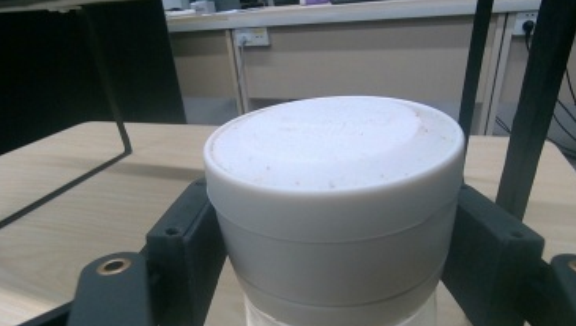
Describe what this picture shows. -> A robot gripper is positioned around a round white container on a light wooden surface, with a desk and some cables in the background.
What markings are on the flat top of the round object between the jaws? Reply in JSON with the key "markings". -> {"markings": "small brownish specks"}
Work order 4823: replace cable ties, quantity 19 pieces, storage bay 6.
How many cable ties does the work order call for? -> The work order calls for 19 pieces.
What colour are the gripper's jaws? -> The gripper's jaws are dark grey.
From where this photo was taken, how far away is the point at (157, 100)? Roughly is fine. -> Roughly 62 inches from the viewpoint.
